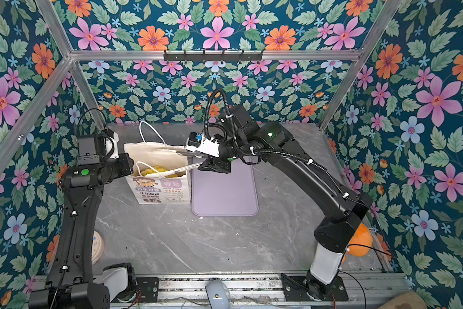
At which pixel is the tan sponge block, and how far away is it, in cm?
(404, 307), 69.4 cm
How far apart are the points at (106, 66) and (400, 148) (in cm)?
117.5
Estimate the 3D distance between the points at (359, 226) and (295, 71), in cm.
77.8
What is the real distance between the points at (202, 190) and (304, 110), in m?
0.69
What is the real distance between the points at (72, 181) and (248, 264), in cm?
64.5
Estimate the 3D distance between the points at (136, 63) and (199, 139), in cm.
59.1
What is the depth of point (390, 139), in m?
0.84
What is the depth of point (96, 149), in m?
0.57
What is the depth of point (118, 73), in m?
1.03
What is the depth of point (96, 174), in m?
0.51
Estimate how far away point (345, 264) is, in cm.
80.7
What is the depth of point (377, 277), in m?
0.79
